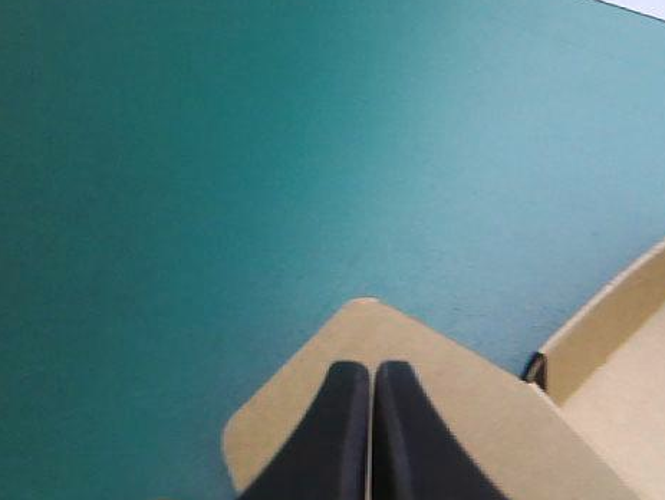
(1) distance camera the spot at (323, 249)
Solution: 50.7 cm
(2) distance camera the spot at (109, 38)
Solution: 58.7 cm
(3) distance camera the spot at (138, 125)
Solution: 55.3 cm
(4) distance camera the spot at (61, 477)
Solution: 45.0 cm
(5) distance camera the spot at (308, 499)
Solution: 7.9 cm
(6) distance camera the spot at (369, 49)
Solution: 57.7 cm
